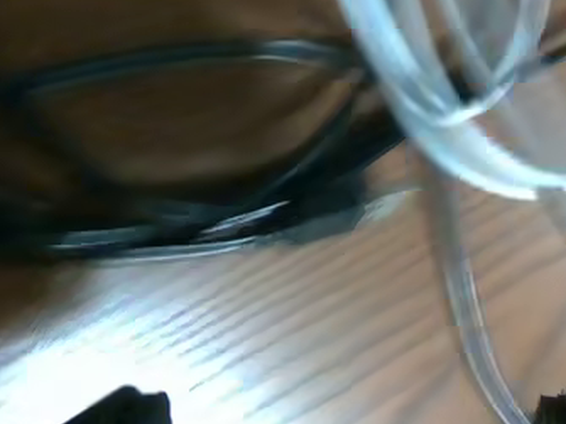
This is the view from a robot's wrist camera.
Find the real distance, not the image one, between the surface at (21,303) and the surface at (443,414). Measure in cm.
13.4
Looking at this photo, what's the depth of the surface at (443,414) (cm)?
18.0
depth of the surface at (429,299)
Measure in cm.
16.8
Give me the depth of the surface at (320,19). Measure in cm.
13.6
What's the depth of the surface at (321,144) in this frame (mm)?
141
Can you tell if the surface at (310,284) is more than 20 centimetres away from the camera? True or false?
false
